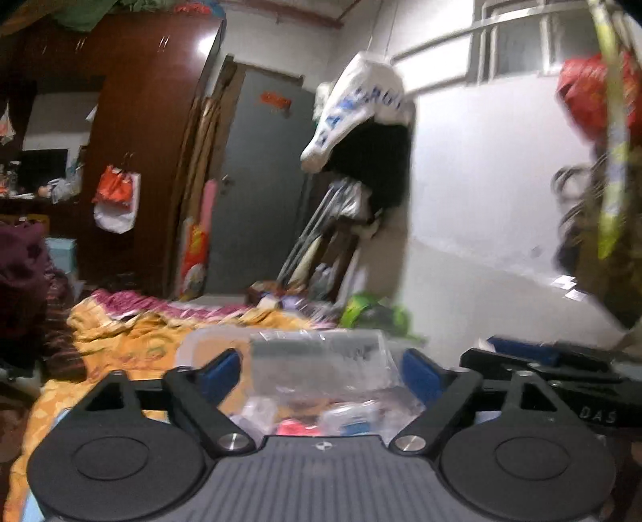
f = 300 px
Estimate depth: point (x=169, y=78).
158.1 cm, roughly.
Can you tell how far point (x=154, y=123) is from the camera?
The depth is 166.9 cm.
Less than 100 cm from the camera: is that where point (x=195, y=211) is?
No.
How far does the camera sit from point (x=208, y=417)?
Around 6.9 cm.
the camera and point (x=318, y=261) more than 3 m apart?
No.
